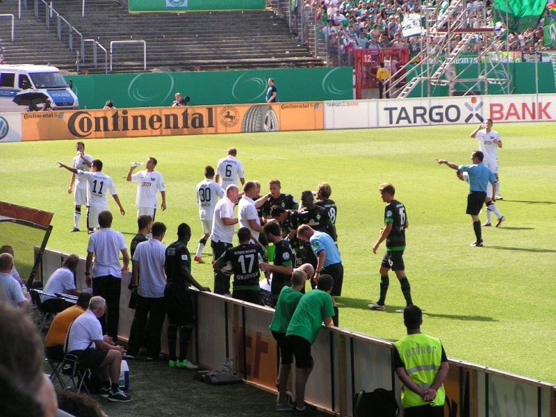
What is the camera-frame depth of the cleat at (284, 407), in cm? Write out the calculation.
Opposite edges: (276, 407), (293, 407)
Actual size across the line of sight ≈ 20.0 cm
Size in pixels = 293 - 276 = 17 px
Focal length ≈ 3010 px
Depth = focal length * actual size / size in pixels = 3010 * 20.0 / 17 = 3541.2 cm
